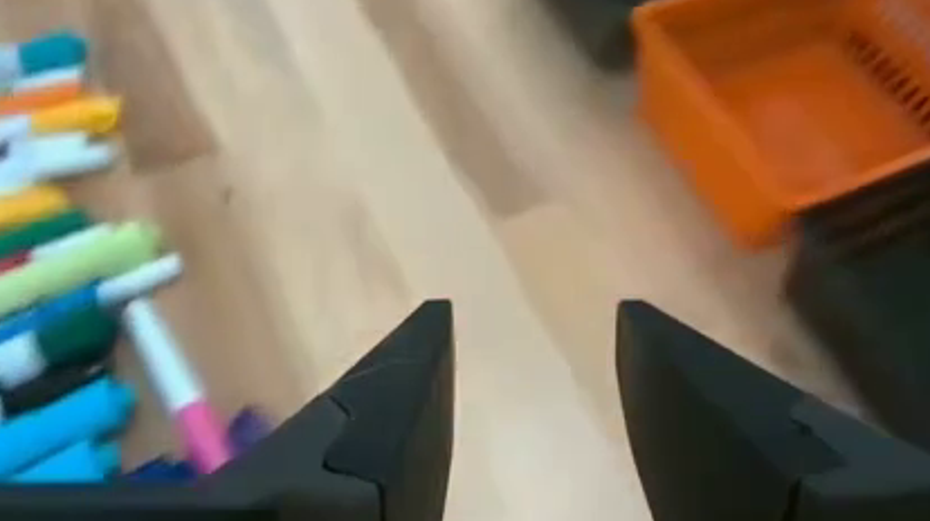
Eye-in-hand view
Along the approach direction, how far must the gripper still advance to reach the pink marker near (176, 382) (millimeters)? 123 mm along the approach axis.
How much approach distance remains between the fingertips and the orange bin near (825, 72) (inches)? 11.1 in.
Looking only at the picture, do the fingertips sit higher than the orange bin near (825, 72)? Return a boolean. False.
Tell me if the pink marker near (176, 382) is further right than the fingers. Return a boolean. False
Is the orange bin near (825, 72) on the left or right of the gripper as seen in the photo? Right, that's it.
